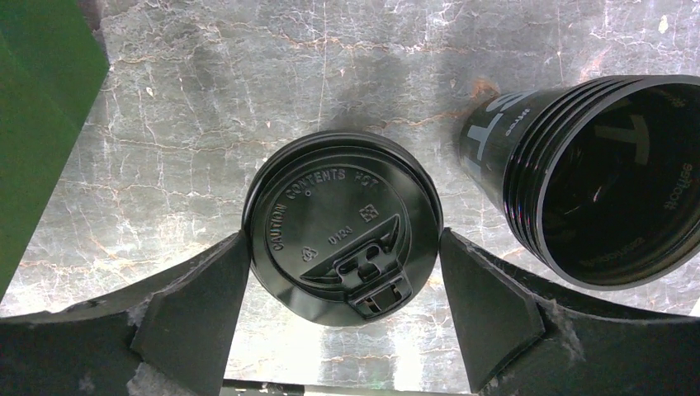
Between the spot at pixel (630,123) and the spot at pixel (462,87), which is nearer the lens?
Answer:
The spot at pixel (630,123), by the look of it.
How far off is the spot at pixel (571,368) from whoever took this picture?
Answer:
63 mm.
Depth-wise, the spot at pixel (328,213) or the spot at pixel (85,143): which comes first?
Answer:
I'd say the spot at pixel (328,213).
